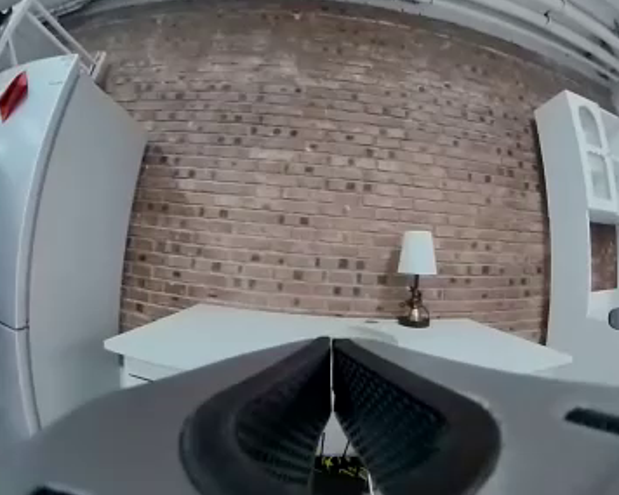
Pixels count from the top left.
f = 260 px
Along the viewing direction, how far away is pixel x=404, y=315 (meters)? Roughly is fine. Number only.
1.12
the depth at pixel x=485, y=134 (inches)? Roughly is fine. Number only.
45
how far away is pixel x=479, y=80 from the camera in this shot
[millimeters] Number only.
1166
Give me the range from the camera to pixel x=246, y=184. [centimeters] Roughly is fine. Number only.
112
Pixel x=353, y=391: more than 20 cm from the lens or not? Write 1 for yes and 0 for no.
0
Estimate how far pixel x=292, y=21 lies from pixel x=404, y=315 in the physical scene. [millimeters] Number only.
1648
